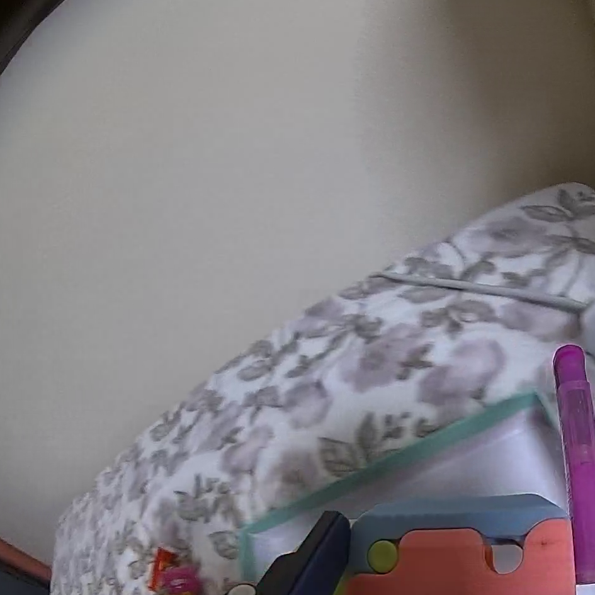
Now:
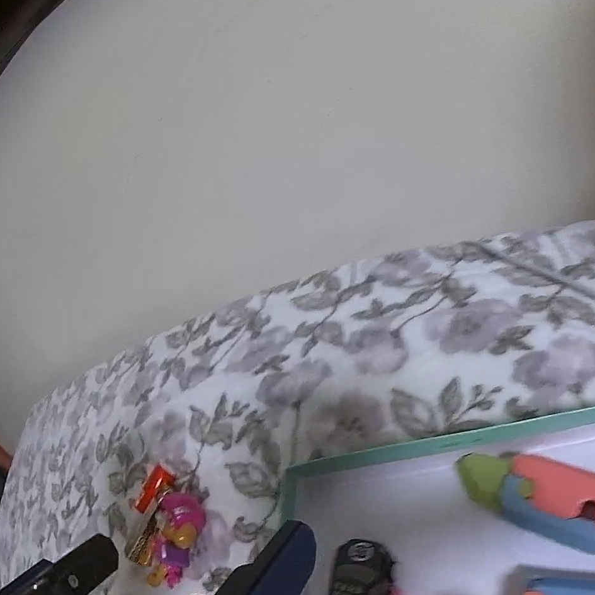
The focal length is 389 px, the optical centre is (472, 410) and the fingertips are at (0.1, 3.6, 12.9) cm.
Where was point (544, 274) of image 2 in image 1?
[442, 285]
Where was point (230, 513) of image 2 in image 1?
[218, 575]
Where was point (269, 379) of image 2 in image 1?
[228, 453]
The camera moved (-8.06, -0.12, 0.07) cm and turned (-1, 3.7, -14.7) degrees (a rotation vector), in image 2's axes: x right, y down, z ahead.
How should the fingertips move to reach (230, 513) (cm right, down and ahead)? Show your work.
Same point in image 1: (218, 575)
Lens distortion: too large to triangulate
Depth: about 24.5 cm
Right of the camera: about -18.3 cm
Down from the camera: about 7.7 cm
Offset = (right, down, depth) - fingertips = (-18.3, 7.7, 24.5) - (0.1, 3.6, 12.9) = (-18.4, 4.1, 11.6) cm
Would closing now pinch that exact spot? no
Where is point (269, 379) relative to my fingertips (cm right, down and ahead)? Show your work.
Same point in image 1: (228, 453)
Lens distortion: too large to triangulate
Depth: about 30.6 cm
Right of the camera: about -17.8 cm
Down from the camera: about -2.7 cm
Offset = (right, down, depth) - fingertips = (-17.8, -2.7, 30.6) - (0.1, 3.6, 12.9) = (-17.9, -6.3, 17.7) cm
Would closing now pinch that exact spot? no
